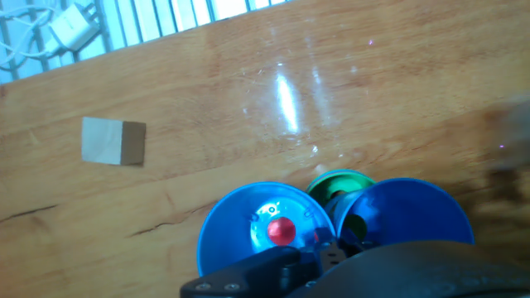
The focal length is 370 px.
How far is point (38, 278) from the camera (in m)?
0.487
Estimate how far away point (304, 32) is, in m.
0.424
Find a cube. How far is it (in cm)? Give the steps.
Position in the image: (113, 137)
Endpoints: (110, 164), (114, 120)
Apparent size = √((114 − 110)² + (164 − 120)²) = 44 px
True size ≈ 4.8 cm
Depth = focal length × true size / apparent size = 370 × 4.8 / 44 = 40.4 cm
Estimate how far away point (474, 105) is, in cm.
40.0
